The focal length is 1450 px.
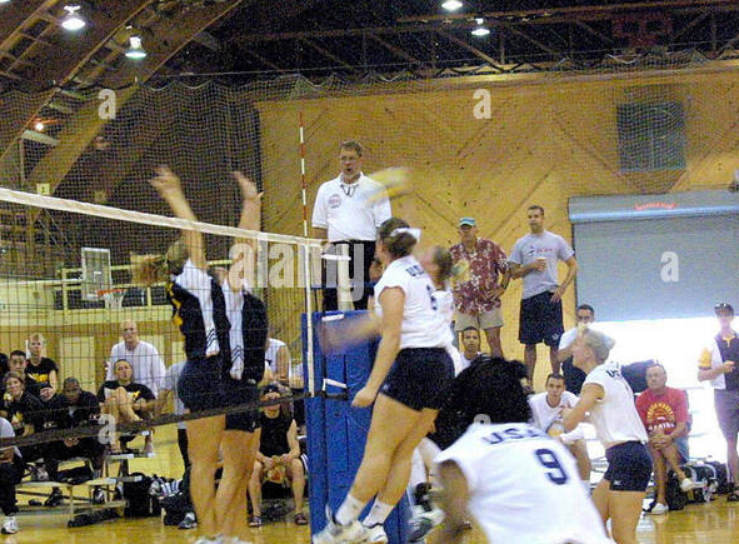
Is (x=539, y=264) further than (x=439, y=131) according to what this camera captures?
No

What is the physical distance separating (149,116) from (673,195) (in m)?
10.3

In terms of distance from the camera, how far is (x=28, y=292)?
66.0ft

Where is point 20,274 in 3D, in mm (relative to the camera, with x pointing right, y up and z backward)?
(-5040, -34, -20722)

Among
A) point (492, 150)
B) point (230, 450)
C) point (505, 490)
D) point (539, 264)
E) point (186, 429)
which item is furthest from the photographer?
point (492, 150)

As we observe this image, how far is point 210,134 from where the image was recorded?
65.7 feet

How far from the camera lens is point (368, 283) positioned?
10.5 meters

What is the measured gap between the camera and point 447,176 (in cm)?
2625

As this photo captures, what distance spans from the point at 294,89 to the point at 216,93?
13.9ft

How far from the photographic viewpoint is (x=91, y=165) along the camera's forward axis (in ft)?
66.7

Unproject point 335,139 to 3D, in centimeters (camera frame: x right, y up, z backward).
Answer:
(-62, 238, -2619)

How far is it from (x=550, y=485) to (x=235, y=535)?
5917 mm

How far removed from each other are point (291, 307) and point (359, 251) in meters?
7.75

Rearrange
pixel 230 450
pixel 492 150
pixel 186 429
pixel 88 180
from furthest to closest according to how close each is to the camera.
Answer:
pixel 492 150 > pixel 88 180 > pixel 186 429 > pixel 230 450

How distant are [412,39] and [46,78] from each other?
276 inches

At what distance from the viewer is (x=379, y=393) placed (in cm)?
799

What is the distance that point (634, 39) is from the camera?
26942mm

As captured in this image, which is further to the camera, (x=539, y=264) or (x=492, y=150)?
(x=492, y=150)

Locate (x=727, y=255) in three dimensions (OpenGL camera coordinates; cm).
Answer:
(616, 27, -2540)

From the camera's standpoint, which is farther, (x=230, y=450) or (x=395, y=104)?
(x=395, y=104)

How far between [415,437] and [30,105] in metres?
14.8

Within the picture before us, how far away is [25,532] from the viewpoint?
1433cm

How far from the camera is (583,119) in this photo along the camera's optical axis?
26016 millimetres
